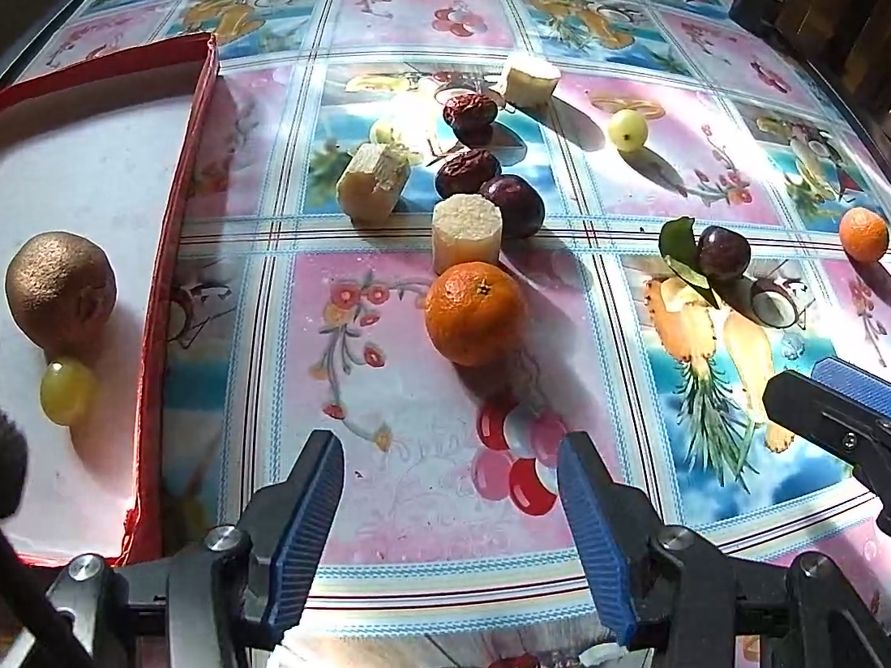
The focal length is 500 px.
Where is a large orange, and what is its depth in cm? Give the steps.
Position in the image: (476, 310)
Edges: (474, 262), (474, 366)
Span in pixels = 366 - 262 = 104 px
Actual span ~ 3.6 cm
Distance = focal length * actual span / span in pixels = 500 * 3.6 / 104 = 17.3 cm
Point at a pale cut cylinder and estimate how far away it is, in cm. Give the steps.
Position in the image: (466, 223)
Edges: (432, 234), (501, 234)
Span in pixels = 501 - 432 = 69 px
Actual span ~ 2.6 cm
Distance = focal length * actual span / span in pixels = 500 * 2.6 / 69 = 18.8 cm
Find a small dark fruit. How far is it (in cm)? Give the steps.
Position in the image: (520, 204)
Edges: (500, 175), (531, 235)
Span in pixels = sqrt((531 - 500)**2 + (235 - 175)**2) = 68 px
Actual span ~ 2.9 cm
Distance = focal length * actual span / span in pixels = 500 * 2.9 / 68 = 21.3 cm
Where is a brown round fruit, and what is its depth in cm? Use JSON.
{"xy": [61, 289], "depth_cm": 14.2}
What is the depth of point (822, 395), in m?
0.124
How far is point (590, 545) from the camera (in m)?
0.087
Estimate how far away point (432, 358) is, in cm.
18.7
